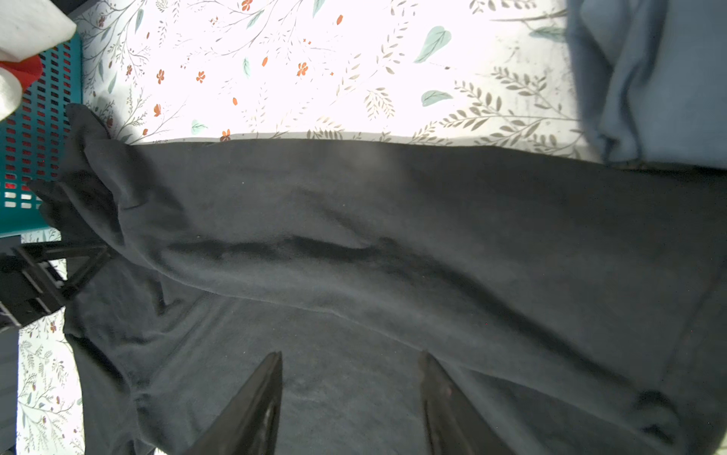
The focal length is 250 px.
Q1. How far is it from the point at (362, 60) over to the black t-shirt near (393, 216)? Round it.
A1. 13 cm

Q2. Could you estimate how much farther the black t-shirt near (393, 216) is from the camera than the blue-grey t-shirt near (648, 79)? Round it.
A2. 8 cm

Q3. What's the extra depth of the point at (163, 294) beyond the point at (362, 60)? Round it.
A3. 8 cm

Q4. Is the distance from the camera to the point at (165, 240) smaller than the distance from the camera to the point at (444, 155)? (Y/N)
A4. N

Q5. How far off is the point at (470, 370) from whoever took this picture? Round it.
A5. 17 cm

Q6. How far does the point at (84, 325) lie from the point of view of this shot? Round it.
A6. 36 cm

